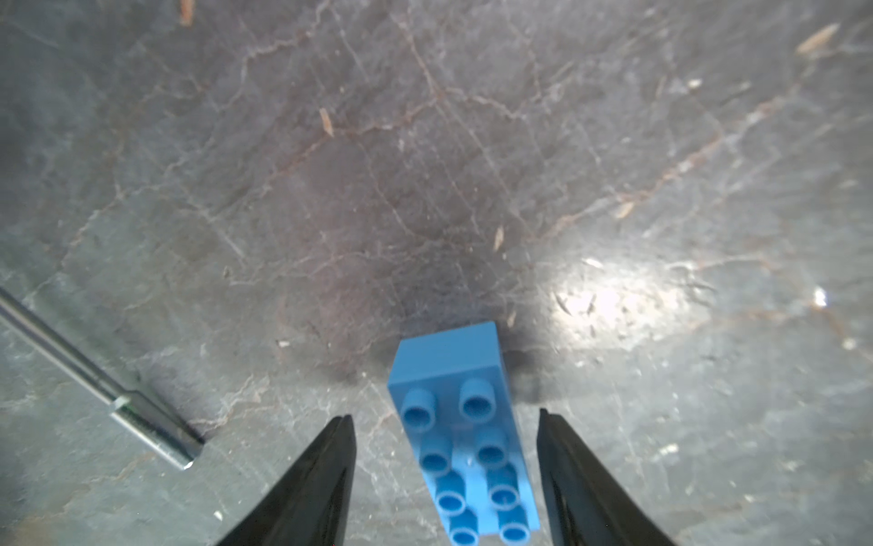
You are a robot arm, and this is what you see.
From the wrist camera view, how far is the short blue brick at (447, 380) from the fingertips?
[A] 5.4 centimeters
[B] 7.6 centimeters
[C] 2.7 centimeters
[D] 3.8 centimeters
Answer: [C]
